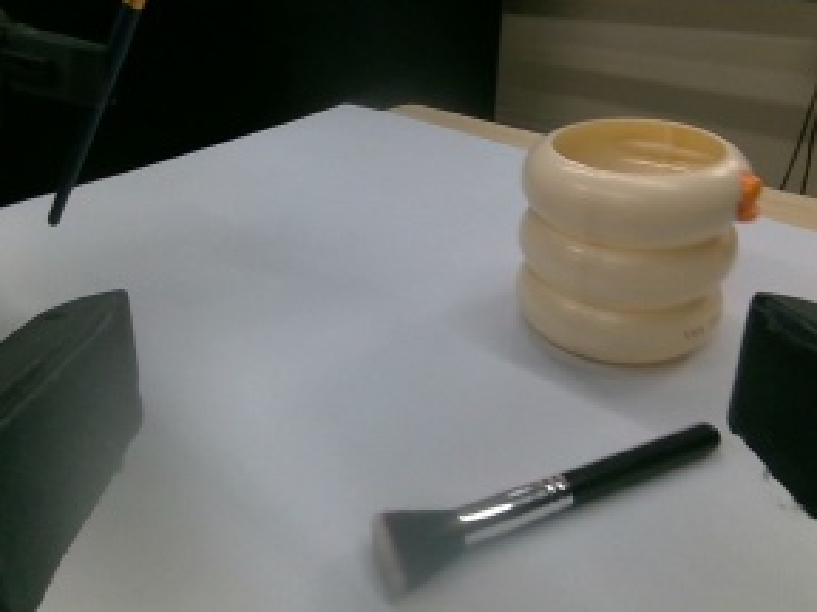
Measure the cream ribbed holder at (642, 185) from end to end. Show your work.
Real size ≈ 12.6 cm
Endpoints: (632, 359), (644, 119)
Size in the image = √((644 - 632)² + (359 - 119)²) = 240 px
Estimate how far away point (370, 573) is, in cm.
21.8
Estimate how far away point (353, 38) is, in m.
1.121
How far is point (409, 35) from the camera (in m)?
1.227
